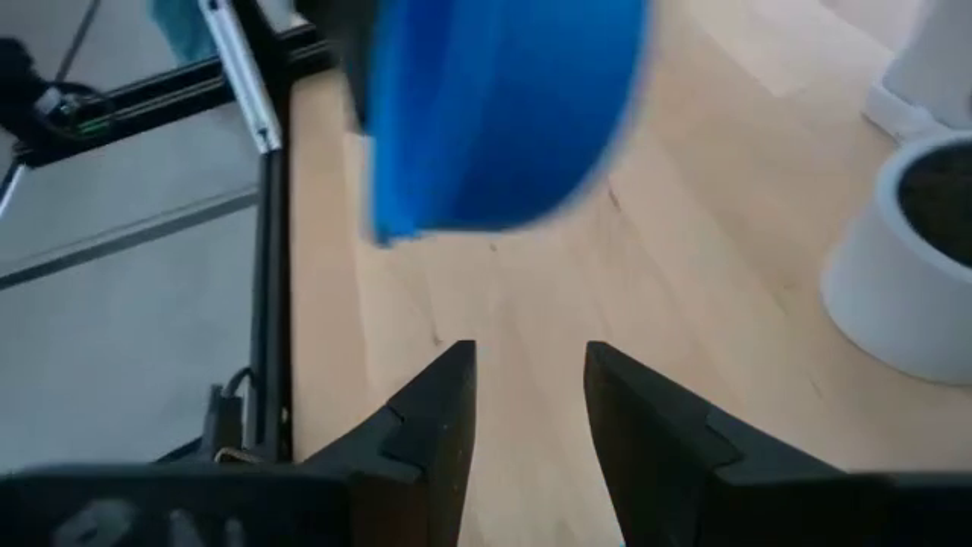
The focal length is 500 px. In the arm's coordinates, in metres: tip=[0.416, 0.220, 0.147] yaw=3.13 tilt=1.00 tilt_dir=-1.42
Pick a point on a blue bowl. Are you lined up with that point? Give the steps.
Blue bowl: at (501, 107)
Where the gripper would land if it went straight down: (581, 498)
Gap right in the image ≈ 0.005 m (measured in the arm's xy plane; from this camera angle, the point appears left of the landing spot)
Gap up in the image ≈ 0.018 m
Image right, in the arm's axes = (cos(yaw), sin(yaw)) = (cos(3.13), sin(3.13)) = (-1.000, 0.012)
Image up, in the arm's axes = (-sin(yaw), cos(yaw)) = (-0.012, -1.000)
Move = gap right × image right + gap up × image up = 0.005 × (-1.000, 0.012) + 0.018 × (-0.012, -1.000) = (-0.005, -0.018) m
Goal = tip + move = (0.416, 0.220) + (-0.005, -0.018) = (0.411, 0.202) m
Distance to move = √((-0.005)² + (-0.018)²) = 0.019 m
Lined up (within 0.02 m)? 0.019 < 0.02, so yes
